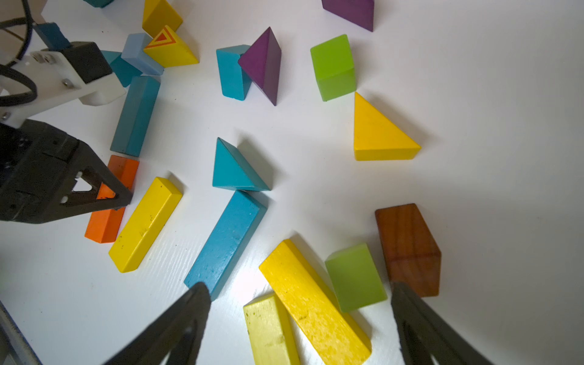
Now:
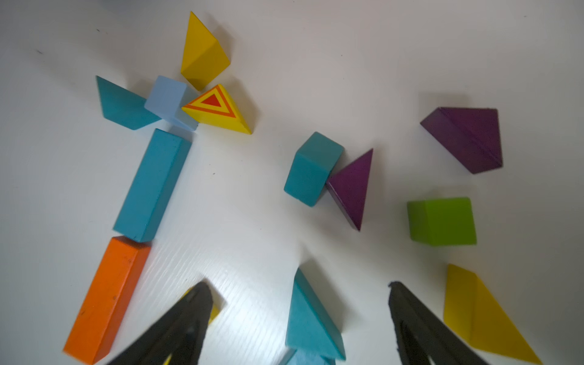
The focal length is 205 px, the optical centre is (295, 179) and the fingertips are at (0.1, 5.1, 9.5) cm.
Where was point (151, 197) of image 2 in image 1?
[132, 121]
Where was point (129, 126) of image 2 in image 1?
[122, 85]
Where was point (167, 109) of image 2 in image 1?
[133, 53]
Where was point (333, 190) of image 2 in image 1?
[244, 70]
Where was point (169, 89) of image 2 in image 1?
[134, 40]
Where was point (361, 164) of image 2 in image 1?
[260, 43]
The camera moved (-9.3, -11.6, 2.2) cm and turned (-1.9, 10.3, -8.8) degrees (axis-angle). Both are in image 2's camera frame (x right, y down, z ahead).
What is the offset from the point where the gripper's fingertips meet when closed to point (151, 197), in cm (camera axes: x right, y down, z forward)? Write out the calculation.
In image 1: (132, 121)
Lens distortion: small
With the camera's turn undone = (132, 121) rotated by (1.9, -10.3, 8.8) degrees = (73, 70)
Parallax in y = 70 − 197 = -127 px
Pixels from centre = 70 − 179 = -109 px
Depth = (focal length × move down − pixels from centre × move ahead) ÷ parallax = (205 × (-11.6) − (-109) × 2.2) ÷ (-127) = (-2378 − (-239.8)) ÷ (-127) = -2138.2 ÷ (-127) = 16.8 cm
Right of the camera = (x − centre x) × depth ÷ focal length = (151 − 295) × 16.8 ÷ 205 = -11.8 cm
Down from the camera = (y − centre y) × depth ÷ focal length = (197 − 179) × 16.8 ÷ 205 = 1.5 cm
Offset = (right, down, depth) − fingertips = (-11.8, 1.5, 16.8) − (0.1, 5.1, 9.5) = (-11.9, -3.6, 7.3) cm
Between the fingers? no
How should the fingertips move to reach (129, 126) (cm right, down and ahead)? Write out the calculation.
In image 1: (122, 85)
Lens distortion: small
With the camera's turn undone = (122, 85) rotated by (1.9, -10.3, 8.8) degrees = (64, 23)
Parallax in y = 23 − 126 = -103 px
Pixels from centre = 23 − 179 = -156 px
Depth = (focal length × move down − pixels from centre × move ahead) ÷ parallax = (205 × (-11.6) − (-156) × 2.2) ÷ (-103) = (-2378 − (-343.2)) ÷ (-103) = -2034.8 ÷ (-103) = 19.8 cm
Right of the camera ≈ -16.2 cm
Down from the camera ≈ -4.8 cm
Offset = (right, down, depth) − fingertips = (-16.2, -4.8, 19.8) − (0.1, 5.1, 9.5) = (-16.3, -9.9, 10.3) cm
Between the fingers? no
